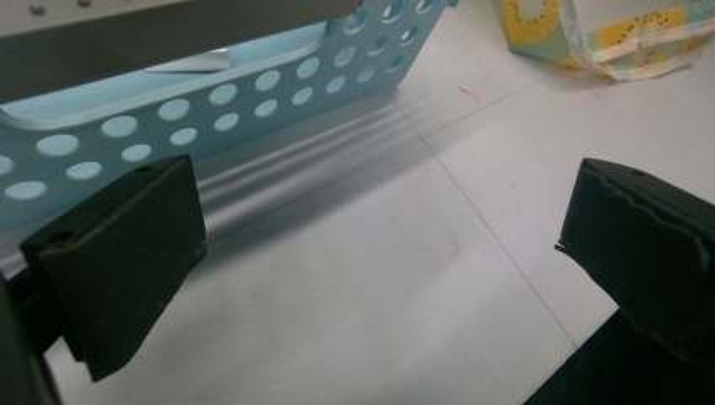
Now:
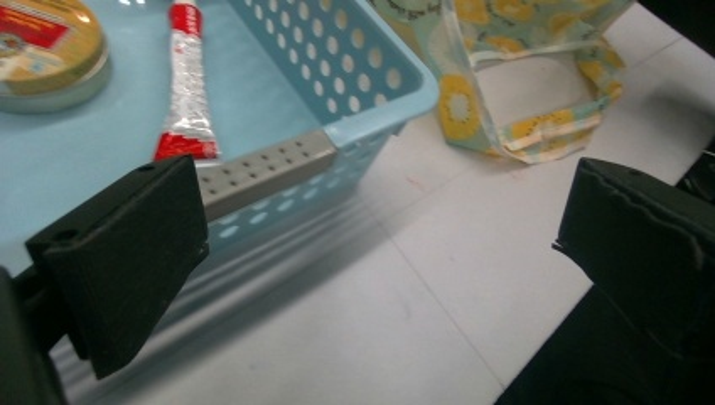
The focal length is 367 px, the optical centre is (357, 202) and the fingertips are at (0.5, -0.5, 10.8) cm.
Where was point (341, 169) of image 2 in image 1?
[377, 51]
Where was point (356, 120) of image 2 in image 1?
out of view
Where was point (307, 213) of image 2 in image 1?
[332, 117]
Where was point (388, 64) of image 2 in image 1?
out of view
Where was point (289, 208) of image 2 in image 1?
[307, 102]
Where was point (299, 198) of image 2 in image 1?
[320, 89]
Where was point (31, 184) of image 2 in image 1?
out of view
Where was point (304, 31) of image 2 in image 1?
out of view
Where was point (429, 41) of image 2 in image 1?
out of view
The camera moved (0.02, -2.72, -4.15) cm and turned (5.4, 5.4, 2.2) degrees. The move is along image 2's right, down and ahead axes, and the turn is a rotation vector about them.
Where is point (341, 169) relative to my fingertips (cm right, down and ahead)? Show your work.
In image 1: (377, 51)
Lens distortion: small
Without the rotation = (377, 51) rotated by (-5.4, -5.4, -2.2) degrees = (337, 90)
Shift in y = 90 - 169 = -79 px
Pixels from centre = 90 - 202 = -112 px
Depth = (focal length · move down - pixels from centre · move ahead) / shift = (367 · (-2.72) - (-112) · (-4.15)) / (-79) = (-998.24 - 464.8) / (-79) = -1463.04 / (-79) = 18.5 cm
Right of the camera = (x - centre x) · depth / focal length = (341 - 357) · 18.5 / 367 = -0.8 cm
Down from the camera = (y - centre y) · depth / focal length = (169 - 202) · 18.5 / 367 = -1.7 cm
From the fingertips = (right, down, depth) - fingertips = (-0.8, -1.7, 18.5) - (0.5, -0.5, 10.8) = (-1.3, -1.2, 7.7) cm
Between the fingers? no
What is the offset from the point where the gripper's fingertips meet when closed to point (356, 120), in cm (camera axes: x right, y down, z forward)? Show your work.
In image 1: out of view, so can't triangulate
Depth by eye ≈ 13.8 cm
Right of the camera = (x - centre x) · depth / focal length = (356 - 357) · 13.8 / 367 = 0.0 cm
Down from the camera = (y - centre y) · depth / focal length = (120 - 202) · 13.8 / 367 = -3.1 cm
From the fingertips = (right, down, depth) - fingertips = (0.0, -3.1, 13.8) - (0.5, -0.5, 10.8) = (-0.5, -2.6, 3.0) cm
Between the fingers? no
